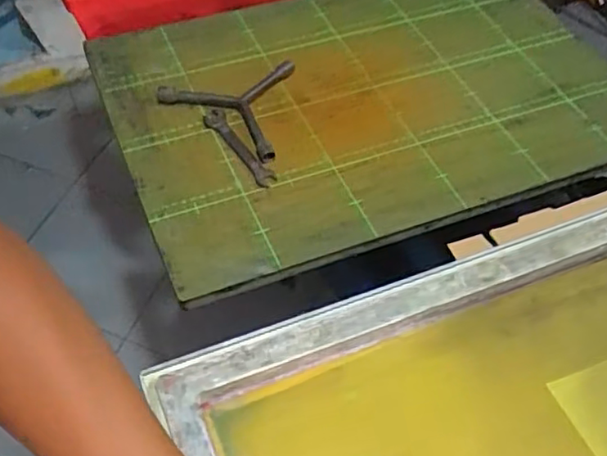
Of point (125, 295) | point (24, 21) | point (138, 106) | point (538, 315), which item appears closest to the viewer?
point (538, 315)

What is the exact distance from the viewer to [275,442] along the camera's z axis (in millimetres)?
471

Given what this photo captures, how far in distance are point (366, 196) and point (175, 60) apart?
0.29 metres

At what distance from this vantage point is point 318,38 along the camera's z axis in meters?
0.79

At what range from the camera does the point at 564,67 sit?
766 mm

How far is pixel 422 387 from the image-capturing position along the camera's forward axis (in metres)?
0.50

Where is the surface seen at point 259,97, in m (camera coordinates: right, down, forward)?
(-0.050, -0.147, 0.699)

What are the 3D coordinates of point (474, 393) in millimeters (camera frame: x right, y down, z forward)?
(139, 135, 499)

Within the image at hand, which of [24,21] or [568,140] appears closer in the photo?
[568,140]

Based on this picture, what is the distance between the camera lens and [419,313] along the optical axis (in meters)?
0.52

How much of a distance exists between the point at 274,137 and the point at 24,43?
154.0cm

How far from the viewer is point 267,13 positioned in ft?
2.65

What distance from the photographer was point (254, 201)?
620 mm

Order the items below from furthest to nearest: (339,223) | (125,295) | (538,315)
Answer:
(125,295)
(339,223)
(538,315)

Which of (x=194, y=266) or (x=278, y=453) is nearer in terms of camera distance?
(x=278, y=453)

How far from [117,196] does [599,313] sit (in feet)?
4.90

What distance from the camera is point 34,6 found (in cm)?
177.6

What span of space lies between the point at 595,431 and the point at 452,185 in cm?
26.9

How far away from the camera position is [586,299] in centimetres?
56.5

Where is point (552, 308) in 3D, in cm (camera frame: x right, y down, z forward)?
(22.2, 7.2, 55.5)

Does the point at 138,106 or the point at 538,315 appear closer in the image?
the point at 538,315

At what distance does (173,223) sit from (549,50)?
0.52 m

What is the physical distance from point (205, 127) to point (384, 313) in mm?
300
